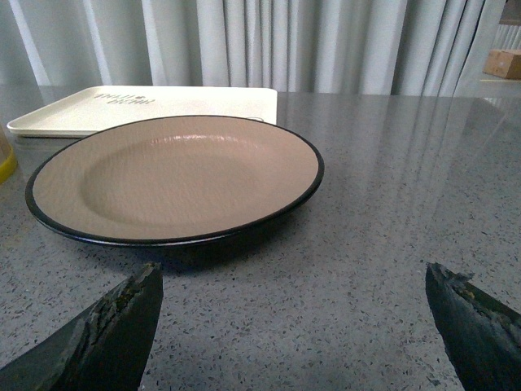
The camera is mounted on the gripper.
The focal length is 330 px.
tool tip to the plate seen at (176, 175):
228 mm
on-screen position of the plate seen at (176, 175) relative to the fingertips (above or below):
above
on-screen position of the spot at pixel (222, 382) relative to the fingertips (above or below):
below
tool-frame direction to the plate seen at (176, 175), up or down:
down
